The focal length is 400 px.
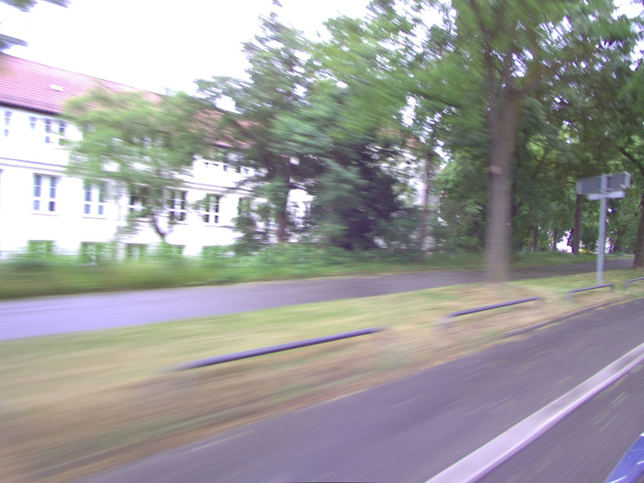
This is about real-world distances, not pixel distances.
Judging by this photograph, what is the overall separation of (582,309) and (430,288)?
9.33 ft

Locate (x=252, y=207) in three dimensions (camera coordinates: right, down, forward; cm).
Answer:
(-399, -184, 2299)

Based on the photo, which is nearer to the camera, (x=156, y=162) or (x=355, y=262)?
(x=355, y=262)

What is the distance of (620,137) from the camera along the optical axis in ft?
60.6

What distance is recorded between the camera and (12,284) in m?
6.76

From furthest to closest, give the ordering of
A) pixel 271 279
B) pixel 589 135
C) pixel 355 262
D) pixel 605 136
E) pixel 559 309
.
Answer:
pixel 589 135 → pixel 605 136 → pixel 355 262 → pixel 271 279 → pixel 559 309

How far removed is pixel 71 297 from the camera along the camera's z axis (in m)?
7.00

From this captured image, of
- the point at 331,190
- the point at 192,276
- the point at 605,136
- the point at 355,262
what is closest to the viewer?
the point at 192,276

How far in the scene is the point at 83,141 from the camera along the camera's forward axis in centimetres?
1879

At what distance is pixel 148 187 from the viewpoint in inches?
797

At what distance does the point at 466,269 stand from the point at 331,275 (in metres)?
6.03

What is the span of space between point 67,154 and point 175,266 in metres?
15.0

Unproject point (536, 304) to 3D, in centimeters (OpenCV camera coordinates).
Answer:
(384, 108, 704)

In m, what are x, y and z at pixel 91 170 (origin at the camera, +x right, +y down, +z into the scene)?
(-10.01, -3.00, 17.66)

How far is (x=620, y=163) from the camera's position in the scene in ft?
84.0

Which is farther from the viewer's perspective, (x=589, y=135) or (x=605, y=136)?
(x=589, y=135)

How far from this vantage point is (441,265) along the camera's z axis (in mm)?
14220

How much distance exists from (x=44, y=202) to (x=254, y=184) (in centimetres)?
1523

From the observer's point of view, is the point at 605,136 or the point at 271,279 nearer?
the point at 271,279

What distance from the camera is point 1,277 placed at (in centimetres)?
693

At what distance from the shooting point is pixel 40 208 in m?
26.2

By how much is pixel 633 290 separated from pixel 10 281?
13.5 m

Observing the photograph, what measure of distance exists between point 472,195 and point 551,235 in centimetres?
4435
